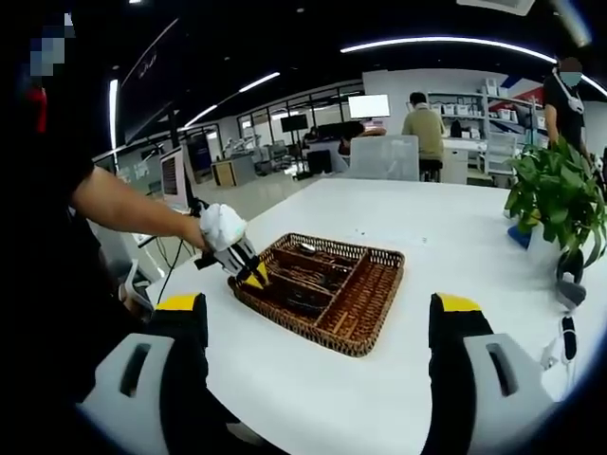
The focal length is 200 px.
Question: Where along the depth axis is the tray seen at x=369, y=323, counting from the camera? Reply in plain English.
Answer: The camera is 31.7 cm from the tray seen at x=369, y=323.

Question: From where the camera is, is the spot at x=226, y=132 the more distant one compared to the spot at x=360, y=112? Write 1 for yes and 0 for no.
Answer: 1

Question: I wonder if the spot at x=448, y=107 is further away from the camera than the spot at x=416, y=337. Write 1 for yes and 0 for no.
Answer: 1

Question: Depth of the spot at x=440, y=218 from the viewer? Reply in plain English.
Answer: The camera is 61.3 cm from the spot at x=440, y=218.

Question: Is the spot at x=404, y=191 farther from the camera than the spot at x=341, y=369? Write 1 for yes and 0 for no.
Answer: 1

